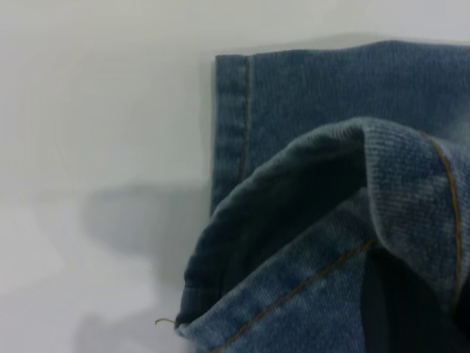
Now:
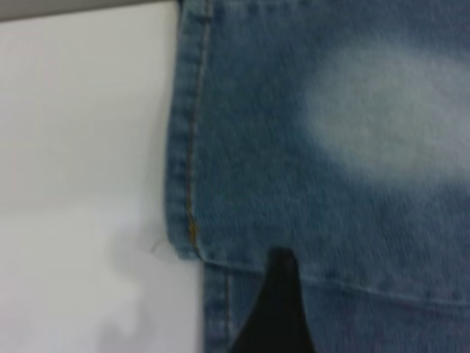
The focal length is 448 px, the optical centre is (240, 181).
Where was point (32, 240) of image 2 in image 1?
[4, 181]
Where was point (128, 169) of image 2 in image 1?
[127, 112]
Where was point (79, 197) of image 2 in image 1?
[65, 138]
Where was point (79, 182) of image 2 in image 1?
[67, 120]
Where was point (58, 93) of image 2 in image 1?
[51, 11]
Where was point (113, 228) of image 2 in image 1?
[102, 179]
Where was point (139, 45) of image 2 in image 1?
out of view
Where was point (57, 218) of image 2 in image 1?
[36, 159]
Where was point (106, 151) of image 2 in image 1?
[103, 88]
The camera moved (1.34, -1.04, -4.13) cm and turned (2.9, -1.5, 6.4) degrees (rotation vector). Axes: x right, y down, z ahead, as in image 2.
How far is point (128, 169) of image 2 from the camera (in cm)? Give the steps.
In image 1: (127, 112)
Lens distortion: small
Without the rotation = (127, 112) rotated by (-2.9, 1.5, -6.4) degrees = (134, 148)
Parallax in y = 148 − 169 = -21 px
Pixels from centre = 148 − 181 = -33 px
Depth = (focal length × move down − pixels from centre × move ahead) / parallax = (448 × (-1.04) − (-33) × (-4.13)) / (-21) = (-465.92 − 136.29) / (-21) = -602.21 / (-21) = 28.7 cm
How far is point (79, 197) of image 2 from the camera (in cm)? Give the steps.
In image 1: (65, 138)
Lens distortion: small
Without the rotation = (65, 138) rotated by (-2.9, 1.5, -6.4) degrees = (76, 180)
Parallax in y = 180 − 197 = -17 px
Pixels from centre = 180 − 181 = -1 px
Depth = (focal length × move down − pixels from centre × move ahead) / parallax = (448 × (-1.04) − (-1) × (-4.13)) / (-17) = (-465.92 − 4.13) / (-17) = -470.05 / (-17) = 27.7 cm
